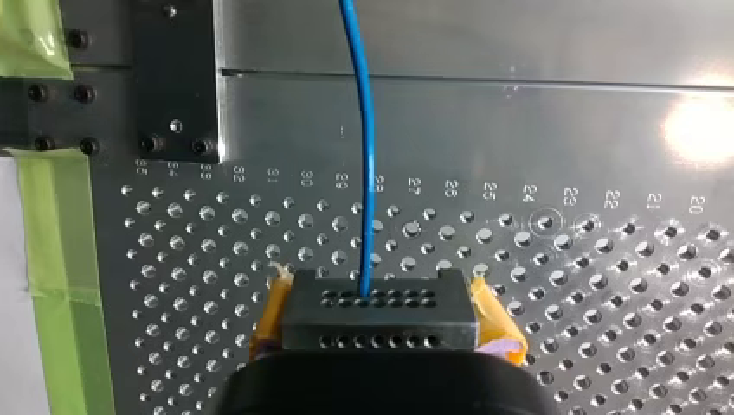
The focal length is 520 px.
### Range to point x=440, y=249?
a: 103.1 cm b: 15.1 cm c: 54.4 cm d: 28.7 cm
d: 28.7 cm

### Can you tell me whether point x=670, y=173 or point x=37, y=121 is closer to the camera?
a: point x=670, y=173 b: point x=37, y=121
a: point x=670, y=173

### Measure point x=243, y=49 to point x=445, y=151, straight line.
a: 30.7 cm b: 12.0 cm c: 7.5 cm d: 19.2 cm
b: 12.0 cm

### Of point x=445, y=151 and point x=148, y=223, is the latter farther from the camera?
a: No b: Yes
b: Yes

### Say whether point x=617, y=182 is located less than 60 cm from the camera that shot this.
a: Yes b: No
a: Yes

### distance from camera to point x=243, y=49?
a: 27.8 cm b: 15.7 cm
a: 27.8 cm

